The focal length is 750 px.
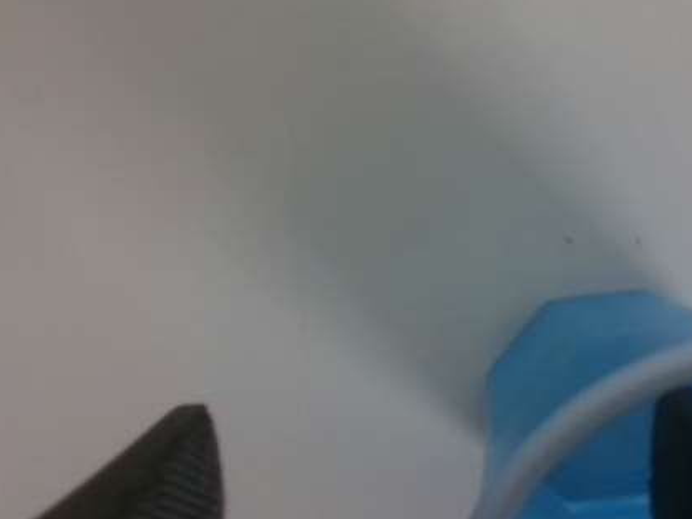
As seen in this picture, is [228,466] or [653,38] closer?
[653,38]

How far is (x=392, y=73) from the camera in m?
0.152

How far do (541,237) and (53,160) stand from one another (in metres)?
0.101

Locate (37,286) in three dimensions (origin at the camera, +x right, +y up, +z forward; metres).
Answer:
(-0.064, -0.006, 0.164)

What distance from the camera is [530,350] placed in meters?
0.156

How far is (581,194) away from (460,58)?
3.7 cm

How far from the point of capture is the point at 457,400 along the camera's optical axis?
0.523 feet

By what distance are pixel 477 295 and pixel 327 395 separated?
38mm

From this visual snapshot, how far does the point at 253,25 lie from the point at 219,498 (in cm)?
9.1

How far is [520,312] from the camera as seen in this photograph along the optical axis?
15.5 centimetres

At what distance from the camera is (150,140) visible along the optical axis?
0.158 meters

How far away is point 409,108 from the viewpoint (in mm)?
152

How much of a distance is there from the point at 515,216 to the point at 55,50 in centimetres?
9.9

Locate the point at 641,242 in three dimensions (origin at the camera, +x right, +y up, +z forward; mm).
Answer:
(61, 3, 151)

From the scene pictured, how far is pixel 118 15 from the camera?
156 millimetres

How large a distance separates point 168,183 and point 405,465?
3.06 inches

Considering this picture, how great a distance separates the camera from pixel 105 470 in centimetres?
10.0

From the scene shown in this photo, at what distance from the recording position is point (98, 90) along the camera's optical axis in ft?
0.519

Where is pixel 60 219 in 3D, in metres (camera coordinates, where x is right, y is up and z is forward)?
(-0.059, 0.008, 0.162)
